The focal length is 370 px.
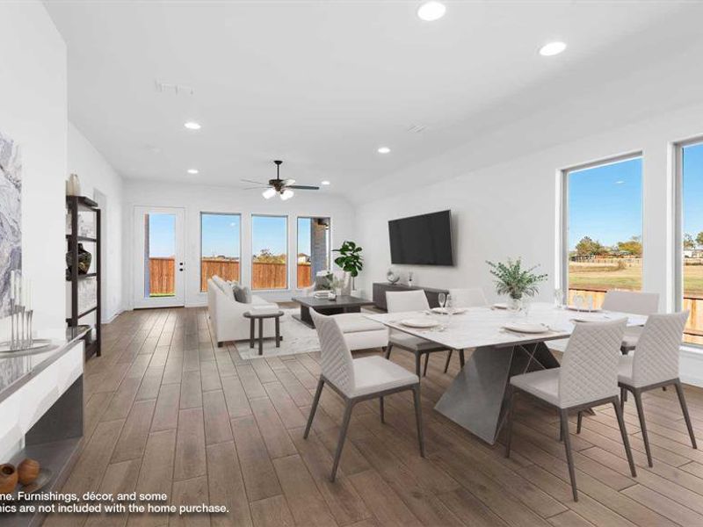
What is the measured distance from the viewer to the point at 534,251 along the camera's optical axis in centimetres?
458

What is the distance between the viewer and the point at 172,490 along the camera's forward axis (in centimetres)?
180

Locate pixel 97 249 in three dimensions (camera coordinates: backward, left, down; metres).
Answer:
(-3.79, 2.59, -0.14)

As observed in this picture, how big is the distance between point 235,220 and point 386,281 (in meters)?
3.77

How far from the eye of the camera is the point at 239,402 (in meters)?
2.85

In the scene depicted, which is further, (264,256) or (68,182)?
(264,256)

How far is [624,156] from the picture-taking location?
12.4ft

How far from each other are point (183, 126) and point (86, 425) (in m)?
3.43

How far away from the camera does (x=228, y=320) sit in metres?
4.53

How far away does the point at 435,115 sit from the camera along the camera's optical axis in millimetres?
4131

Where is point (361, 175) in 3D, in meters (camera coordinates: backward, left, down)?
(-7.22, -0.21, -1.74)

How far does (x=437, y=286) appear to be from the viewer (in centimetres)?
649

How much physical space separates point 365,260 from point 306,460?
23.2 ft

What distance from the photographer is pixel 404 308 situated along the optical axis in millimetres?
3183

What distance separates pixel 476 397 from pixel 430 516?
0.99 meters

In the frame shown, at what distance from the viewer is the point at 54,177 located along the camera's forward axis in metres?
2.57

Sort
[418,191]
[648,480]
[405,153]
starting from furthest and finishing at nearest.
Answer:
1. [418,191]
2. [405,153]
3. [648,480]

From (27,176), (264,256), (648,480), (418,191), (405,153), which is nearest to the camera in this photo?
(648,480)

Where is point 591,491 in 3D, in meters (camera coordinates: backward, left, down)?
(-1.75, -1.16, 1.10)

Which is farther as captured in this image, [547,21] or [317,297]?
[317,297]

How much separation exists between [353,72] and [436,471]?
3.03m

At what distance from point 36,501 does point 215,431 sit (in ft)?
3.03
